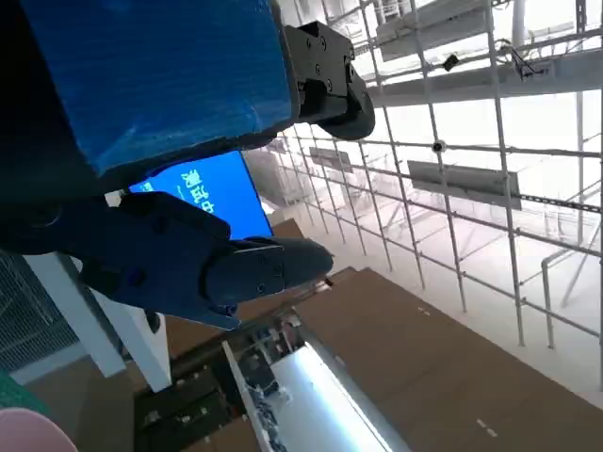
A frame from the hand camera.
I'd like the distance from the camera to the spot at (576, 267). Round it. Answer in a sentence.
It's about 9 feet away.
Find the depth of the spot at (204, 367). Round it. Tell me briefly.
Approximately 10 feet.
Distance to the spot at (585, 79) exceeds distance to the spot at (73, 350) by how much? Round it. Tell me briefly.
Something like 3 feet.
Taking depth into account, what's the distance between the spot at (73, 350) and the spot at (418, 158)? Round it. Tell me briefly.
Just about 11 feet.
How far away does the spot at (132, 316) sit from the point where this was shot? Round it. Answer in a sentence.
I'd estimate 3 feet.
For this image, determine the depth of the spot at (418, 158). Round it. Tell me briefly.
12 feet.
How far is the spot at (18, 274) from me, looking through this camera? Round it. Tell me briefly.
Looks like 4 feet.
